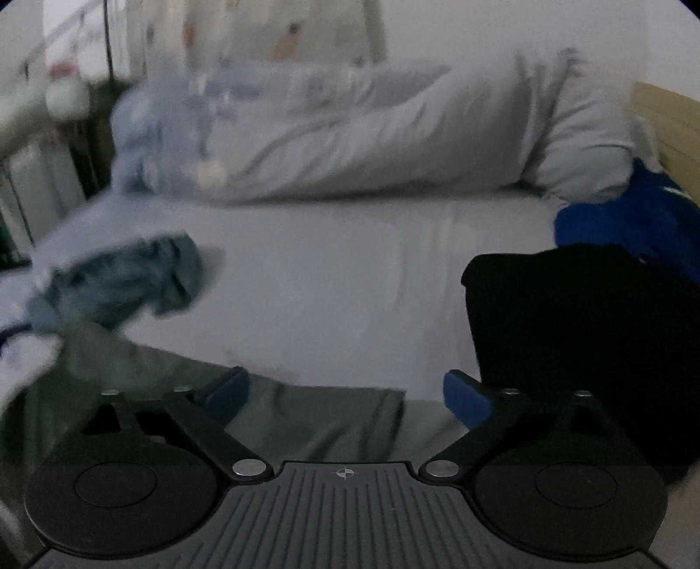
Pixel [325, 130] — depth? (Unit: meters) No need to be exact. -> 0.60 m
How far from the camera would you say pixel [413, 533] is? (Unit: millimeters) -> 40 mm
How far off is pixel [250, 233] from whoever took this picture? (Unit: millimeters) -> 563 mm
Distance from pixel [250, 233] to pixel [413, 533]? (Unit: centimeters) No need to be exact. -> 57 cm
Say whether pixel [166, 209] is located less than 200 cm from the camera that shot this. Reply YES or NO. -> YES
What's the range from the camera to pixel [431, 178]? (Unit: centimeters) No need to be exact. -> 60 cm
